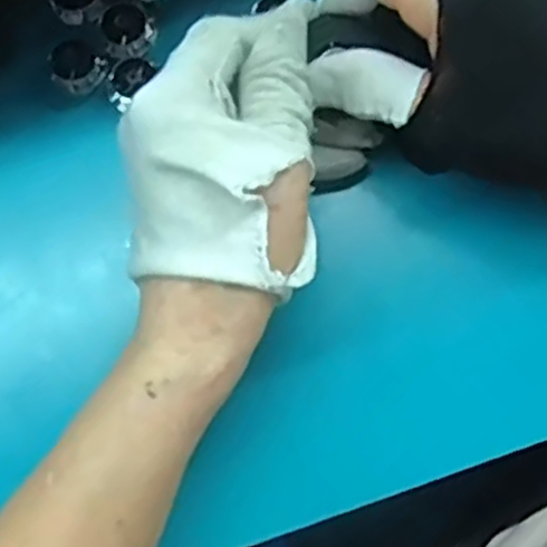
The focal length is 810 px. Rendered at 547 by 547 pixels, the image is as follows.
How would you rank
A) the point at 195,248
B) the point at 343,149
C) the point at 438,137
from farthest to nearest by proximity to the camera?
the point at 343,149
the point at 438,137
the point at 195,248

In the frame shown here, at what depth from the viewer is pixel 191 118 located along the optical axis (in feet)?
0.873

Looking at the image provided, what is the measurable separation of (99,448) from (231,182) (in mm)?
94

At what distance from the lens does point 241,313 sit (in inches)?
10.58

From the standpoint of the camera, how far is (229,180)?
252 millimetres

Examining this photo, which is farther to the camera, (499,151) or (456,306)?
(456,306)

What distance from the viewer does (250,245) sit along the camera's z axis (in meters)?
0.261

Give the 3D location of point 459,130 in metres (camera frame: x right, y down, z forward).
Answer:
(0.065, -0.050, 0.284)

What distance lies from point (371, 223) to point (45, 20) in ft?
0.524

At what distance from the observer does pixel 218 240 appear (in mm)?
261

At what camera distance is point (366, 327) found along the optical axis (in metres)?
0.343

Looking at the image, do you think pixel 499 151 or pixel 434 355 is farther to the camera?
pixel 434 355

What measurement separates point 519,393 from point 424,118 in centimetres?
12.2

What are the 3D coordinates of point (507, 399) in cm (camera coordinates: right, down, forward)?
(9.6, 5.1, 33.1)

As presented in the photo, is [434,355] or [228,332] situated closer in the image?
[228,332]

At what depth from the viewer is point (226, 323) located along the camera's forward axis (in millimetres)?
268

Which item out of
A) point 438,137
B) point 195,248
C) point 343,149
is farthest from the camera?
point 343,149

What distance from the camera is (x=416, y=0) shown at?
27.2 cm

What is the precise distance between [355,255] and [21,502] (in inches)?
6.46

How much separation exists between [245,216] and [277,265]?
0.020m

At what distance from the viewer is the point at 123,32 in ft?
1.123

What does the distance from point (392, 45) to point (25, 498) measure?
0.204 m

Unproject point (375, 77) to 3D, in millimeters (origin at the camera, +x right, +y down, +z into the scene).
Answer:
(37, -71, 295)
